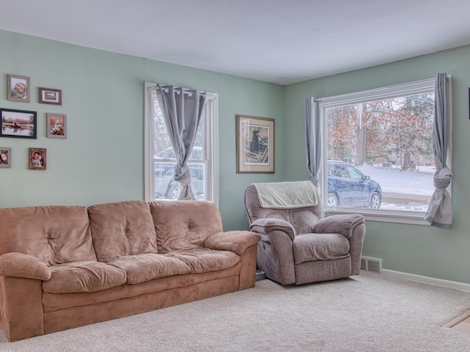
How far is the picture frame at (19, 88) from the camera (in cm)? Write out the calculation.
Edge pixels: (18, 75), (18, 101)
Real size ~ 23.5 cm
Size in the image = 101 - 75 = 26 px
Focal length ~ 410 px
Depth = focal length * real size / size in the image = 410 * 23.5 / 26 = 370.6 cm
